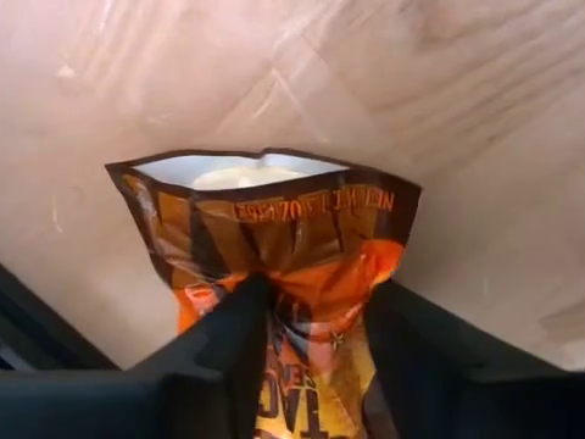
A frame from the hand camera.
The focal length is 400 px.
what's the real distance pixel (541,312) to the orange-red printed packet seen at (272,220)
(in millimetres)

73 millimetres

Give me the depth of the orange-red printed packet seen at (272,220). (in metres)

0.089 metres

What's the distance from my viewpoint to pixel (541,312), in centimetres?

10.2 centimetres

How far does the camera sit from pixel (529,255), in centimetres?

9.6 centimetres

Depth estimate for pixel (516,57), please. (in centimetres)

8.0 centimetres

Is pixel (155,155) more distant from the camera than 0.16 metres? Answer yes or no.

no

